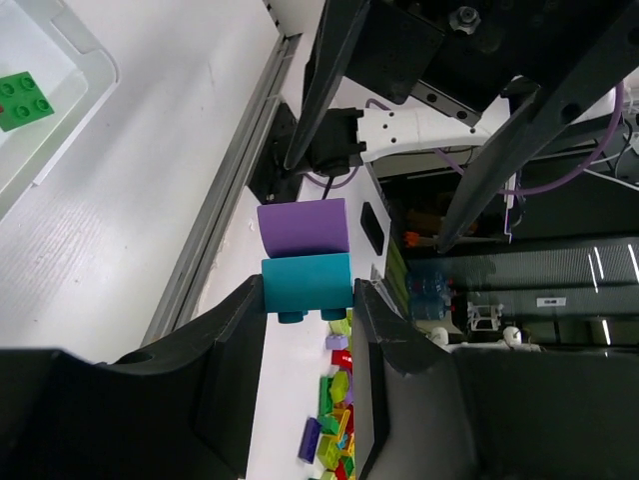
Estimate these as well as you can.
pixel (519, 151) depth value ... 6.9 in
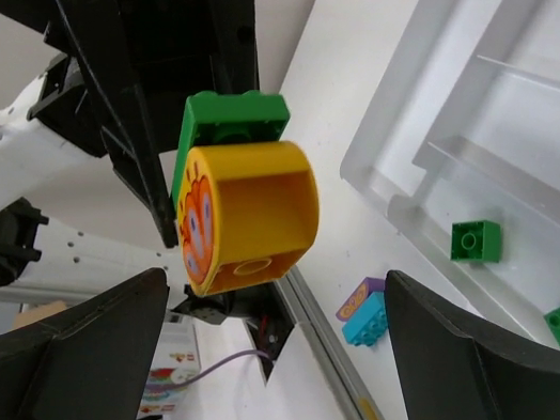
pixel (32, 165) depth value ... 13.4 in
